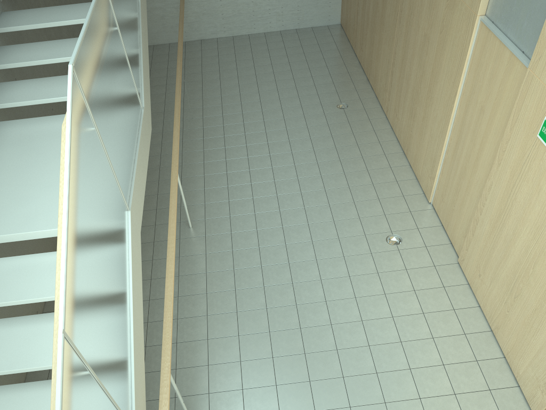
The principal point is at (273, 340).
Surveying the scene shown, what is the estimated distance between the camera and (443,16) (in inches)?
187

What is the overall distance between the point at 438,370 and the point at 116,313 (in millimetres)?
2975

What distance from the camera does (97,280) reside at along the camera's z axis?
2575 millimetres

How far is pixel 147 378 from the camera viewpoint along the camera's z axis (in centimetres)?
446

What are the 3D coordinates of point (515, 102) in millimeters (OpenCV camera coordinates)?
(1975, -1933, 3684)

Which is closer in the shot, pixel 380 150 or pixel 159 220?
pixel 159 220

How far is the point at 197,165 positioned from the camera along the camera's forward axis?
21.6 feet

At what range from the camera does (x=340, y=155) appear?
6491 mm

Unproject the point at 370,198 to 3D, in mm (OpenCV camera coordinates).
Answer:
(1262, -1839, 5876)

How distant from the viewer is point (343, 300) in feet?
16.0

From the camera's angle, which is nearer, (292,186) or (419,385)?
(419,385)

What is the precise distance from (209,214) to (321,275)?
71.6 inches

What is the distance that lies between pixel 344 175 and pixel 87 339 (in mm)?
4879

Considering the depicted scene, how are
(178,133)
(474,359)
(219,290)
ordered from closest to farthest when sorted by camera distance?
(474,359), (219,290), (178,133)

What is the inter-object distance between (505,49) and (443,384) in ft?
9.50

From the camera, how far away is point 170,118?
7.42 m

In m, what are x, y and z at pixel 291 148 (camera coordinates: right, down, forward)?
(0.28, -2.84, 6.68)

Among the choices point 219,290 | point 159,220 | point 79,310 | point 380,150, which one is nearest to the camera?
point 79,310

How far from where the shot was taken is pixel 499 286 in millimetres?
4275

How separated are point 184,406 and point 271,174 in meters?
3.80

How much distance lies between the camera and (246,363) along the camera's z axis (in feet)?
14.7

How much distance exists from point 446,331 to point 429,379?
612mm

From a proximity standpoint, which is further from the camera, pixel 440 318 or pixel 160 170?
pixel 160 170
